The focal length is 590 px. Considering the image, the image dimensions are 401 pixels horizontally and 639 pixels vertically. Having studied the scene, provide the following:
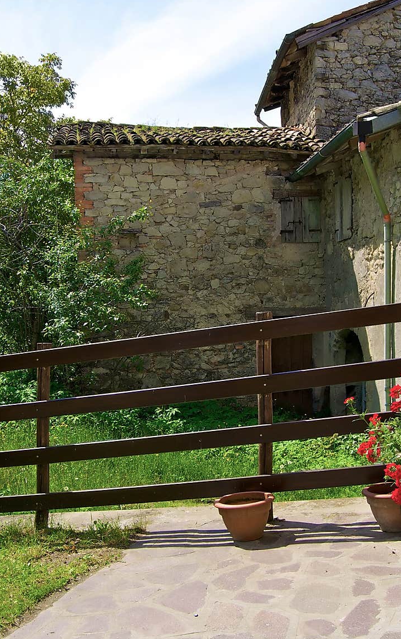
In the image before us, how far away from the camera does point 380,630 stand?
257cm

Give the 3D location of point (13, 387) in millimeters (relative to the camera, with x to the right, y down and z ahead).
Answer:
(-3020, 1099, 9680)

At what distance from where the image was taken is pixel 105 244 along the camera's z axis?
10.5 meters

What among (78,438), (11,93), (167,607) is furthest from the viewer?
(11,93)

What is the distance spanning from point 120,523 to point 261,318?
6.25 ft

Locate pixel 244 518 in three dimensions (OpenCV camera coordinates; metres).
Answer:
(0.29, 1.29, 3.87)

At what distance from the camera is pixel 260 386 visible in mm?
4084

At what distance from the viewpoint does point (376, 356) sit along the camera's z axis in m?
8.30

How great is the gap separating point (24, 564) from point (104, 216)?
7934 millimetres

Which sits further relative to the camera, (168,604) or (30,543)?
(30,543)

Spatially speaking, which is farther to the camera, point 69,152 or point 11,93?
point 11,93

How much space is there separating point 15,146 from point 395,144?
49.1ft

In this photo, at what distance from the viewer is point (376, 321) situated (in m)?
3.86

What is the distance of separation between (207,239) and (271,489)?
7.46m

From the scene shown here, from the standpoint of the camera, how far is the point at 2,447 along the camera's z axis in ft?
25.5

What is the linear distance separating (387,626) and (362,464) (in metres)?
4.07

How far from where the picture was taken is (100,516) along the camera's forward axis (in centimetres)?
477

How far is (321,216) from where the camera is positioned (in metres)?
11.1

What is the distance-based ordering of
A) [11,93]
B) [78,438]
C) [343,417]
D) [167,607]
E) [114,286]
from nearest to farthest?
1. [167,607]
2. [343,417]
3. [78,438]
4. [114,286]
5. [11,93]

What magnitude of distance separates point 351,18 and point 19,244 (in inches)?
307

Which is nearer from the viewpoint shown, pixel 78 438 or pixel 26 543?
pixel 26 543

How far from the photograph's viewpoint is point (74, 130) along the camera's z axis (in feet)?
37.1

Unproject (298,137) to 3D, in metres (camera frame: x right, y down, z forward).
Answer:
(1.90, -3.53, 11.36)
